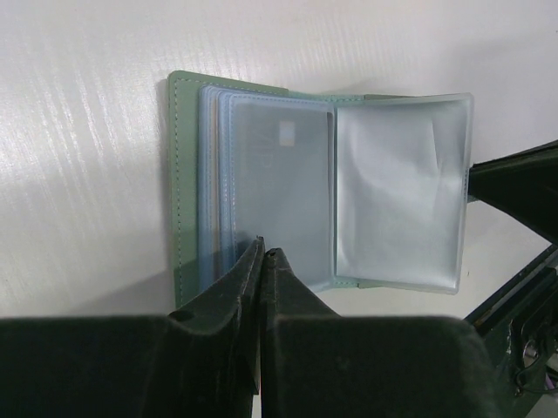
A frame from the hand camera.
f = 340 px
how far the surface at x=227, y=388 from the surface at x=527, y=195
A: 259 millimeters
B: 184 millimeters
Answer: B
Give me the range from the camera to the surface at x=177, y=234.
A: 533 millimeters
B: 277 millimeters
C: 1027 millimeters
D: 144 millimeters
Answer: D
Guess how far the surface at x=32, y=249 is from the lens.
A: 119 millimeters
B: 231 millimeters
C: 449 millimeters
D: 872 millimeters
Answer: A
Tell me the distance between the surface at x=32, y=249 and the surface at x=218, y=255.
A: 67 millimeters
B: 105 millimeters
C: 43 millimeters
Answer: A
